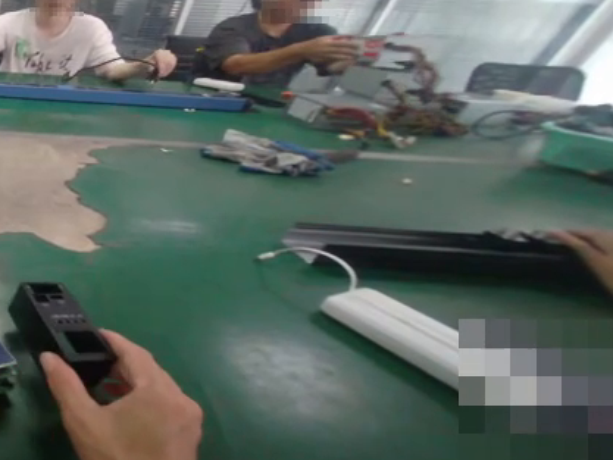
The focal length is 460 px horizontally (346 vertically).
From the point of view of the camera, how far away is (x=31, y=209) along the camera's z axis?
24.70 inches

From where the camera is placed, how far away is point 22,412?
34.9 centimetres

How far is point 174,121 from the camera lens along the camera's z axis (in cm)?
154.4

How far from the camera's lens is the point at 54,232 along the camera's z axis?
59.1 cm

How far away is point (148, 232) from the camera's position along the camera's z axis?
69.5 cm

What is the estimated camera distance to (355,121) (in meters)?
1.610

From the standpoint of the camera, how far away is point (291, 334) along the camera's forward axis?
601mm

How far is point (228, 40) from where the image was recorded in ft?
6.917

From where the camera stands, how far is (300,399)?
512 mm
